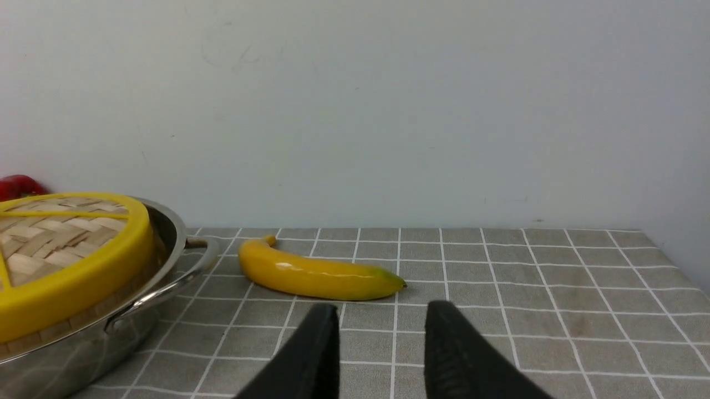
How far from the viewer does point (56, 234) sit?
1.233 feet

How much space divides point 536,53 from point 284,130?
0.915ft

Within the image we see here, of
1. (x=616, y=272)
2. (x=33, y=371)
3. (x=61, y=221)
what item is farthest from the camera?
(x=616, y=272)

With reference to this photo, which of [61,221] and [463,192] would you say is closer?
[61,221]

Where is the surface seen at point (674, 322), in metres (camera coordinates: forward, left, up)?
(0.430, -0.263, -0.097)

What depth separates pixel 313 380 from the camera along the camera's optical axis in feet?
0.268

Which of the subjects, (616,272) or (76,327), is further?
(616,272)

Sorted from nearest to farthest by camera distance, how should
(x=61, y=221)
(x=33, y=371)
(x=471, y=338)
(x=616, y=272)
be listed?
(x=471, y=338)
(x=33, y=371)
(x=61, y=221)
(x=616, y=272)

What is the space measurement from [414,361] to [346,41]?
12.69 inches

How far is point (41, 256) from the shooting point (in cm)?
35.2

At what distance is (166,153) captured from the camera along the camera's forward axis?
590 millimetres

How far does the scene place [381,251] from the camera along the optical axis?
0.557 m

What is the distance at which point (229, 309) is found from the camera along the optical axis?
46.1 centimetres

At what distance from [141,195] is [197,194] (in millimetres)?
70

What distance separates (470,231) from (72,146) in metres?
0.477

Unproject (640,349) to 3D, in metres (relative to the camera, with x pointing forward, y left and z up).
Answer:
(0.399, -0.217, -0.112)

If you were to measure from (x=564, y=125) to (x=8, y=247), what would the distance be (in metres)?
0.518

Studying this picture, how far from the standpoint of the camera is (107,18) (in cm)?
51.7

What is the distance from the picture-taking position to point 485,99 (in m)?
0.537

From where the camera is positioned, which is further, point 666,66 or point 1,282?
point 666,66

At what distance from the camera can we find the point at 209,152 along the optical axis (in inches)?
23.06

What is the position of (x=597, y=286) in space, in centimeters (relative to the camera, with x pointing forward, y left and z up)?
(48.4, -22.2, -7.4)

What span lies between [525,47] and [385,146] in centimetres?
17.6
